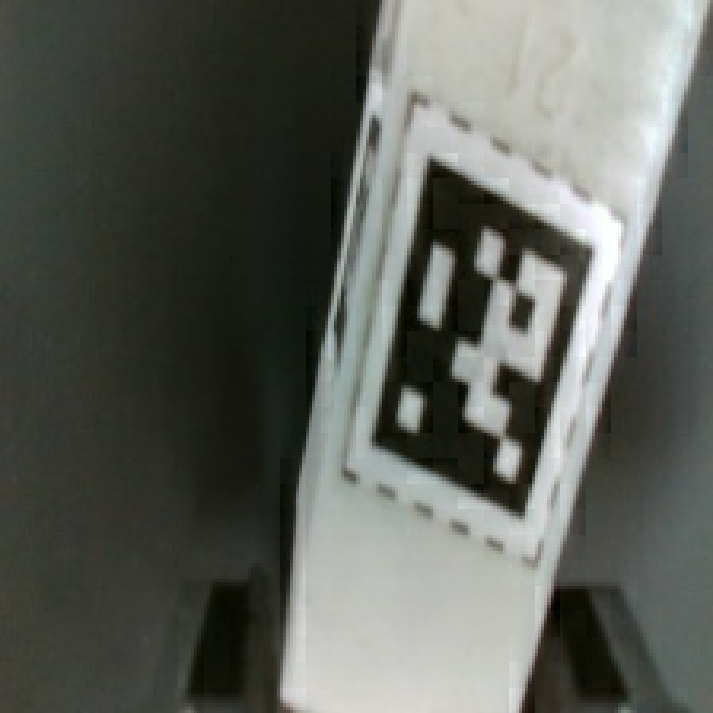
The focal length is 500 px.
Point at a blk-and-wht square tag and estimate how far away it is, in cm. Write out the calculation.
Pixel: (494, 278)
Edges: (374, 310), (592, 357)
Size in pixels = √((592 - 374)² + (357 - 310)²) = 223 px
Physical size ≈ 2.8 cm
Depth = focal length × physical size / size in pixels = 500 × 2.8 / 223 = 6.3 cm
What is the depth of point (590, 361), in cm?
6.5
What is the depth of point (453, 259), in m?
0.063
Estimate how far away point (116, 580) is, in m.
0.093
